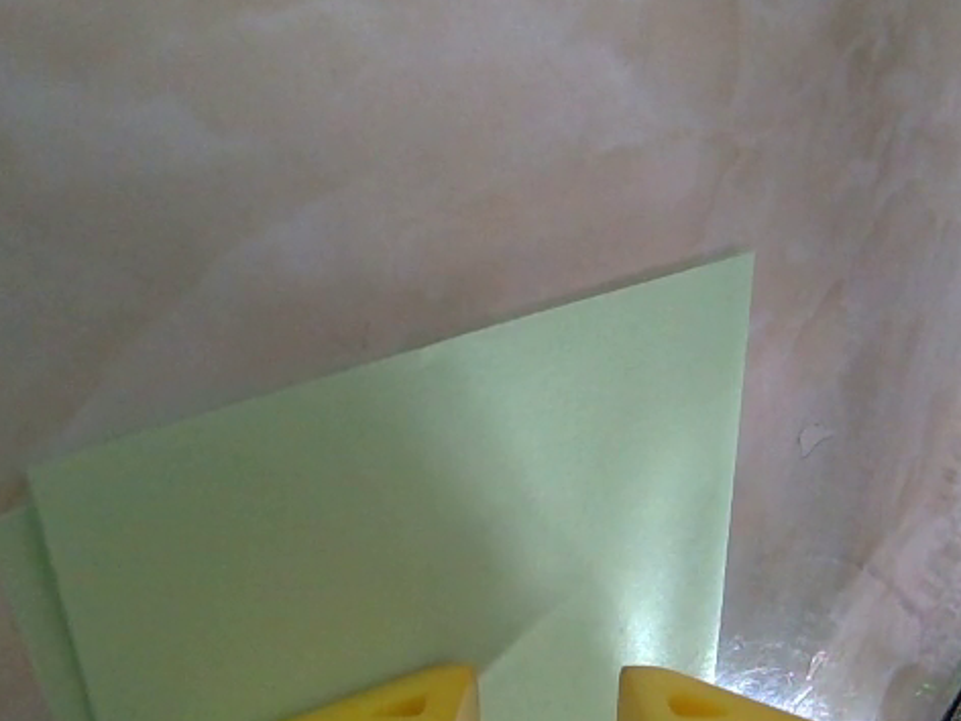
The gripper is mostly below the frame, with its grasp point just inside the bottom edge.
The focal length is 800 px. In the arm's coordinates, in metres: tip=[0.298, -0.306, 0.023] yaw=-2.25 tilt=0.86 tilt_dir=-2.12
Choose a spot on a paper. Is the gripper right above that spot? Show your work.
Paper: at (412, 508)
Going straight down, the gripper lands at: (491, 671)
Offset right in the picture ~ -0.011 m
Offset up in the picture ~ 0.027 m
Picture right, in the arm's axes = (cos(yaw), sin(yaw)) = (cos(-2.25), sin(-2.25)) = (-0.628, -0.778)
Picture up, in the arm's axes = (-sin(yaw), cos(yaw)) = (0.778, -0.628)
Move = offset right * picture right + offset up * picture up = -0.011 * (-0.628, -0.778) + 0.027 * (0.778, -0.628) = (0.028, -0.008) m
New position = tip + move = (0.298, -0.306) + (0.028, -0.008) = (0.326, -0.314) m
Distance to move = sqrt(0.028**2 + (-0.008)**2) = 0.029 m
Lined up (within 0.02 m)? 0.029 >= 0.02, so no
